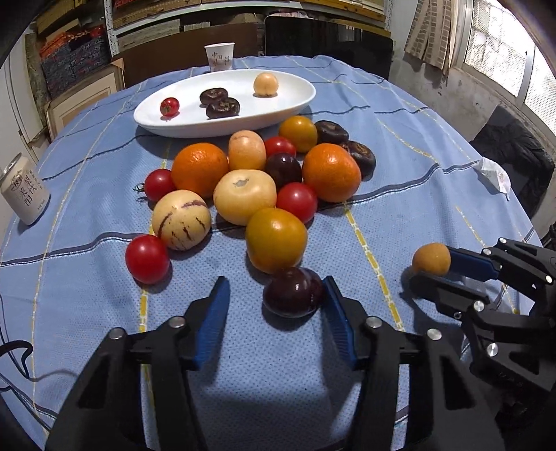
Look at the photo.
(1) Find the real distance, not the image one, between the dark plum @ (292, 293) and the paper cup @ (220, 56). [meters] Use a full sentence.
Solution: The estimated distance from the paper cup @ (220, 56) to the dark plum @ (292, 293) is 0.526 meters.
(2) I want to know how far the dark plum @ (292, 293) is from the camera. [meters] Use a full sentence.
Solution: The dark plum @ (292, 293) sits 0.099 meters from the camera.
(3) Measure how far point (140, 119) and point (96, 213) are from each other. [meters] Use a full sentence.
Solution: From point (140, 119) to point (96, 213) it is 0.123 meters.
(4) depth of the paper cup @ (220, 56)
[meters] Use a full sentence.
Solution: Seen from the camera, the paper cup @ (220, 56) lies at a depth of 0.364 meters.
(5) I'm wondering how far point (209, 285) is from point (313, 73). [meters] Use a full sentence.
Solution: The segment joining point (313, 73) and point (209, 285) has a length of 0.540 meters.
(6) Which lies at a shorter distance from the camera: point (181, 69) or point (365, 117)? Use a full sentence.
Solution: Between point (181, 69) and point (365, 117), the lens is nearest to point (365, 117).
(7) In this photo, does point (96, 213) lie less than 0.3 meters from the point the shot was taken from? Yes or no?
Solution: yes
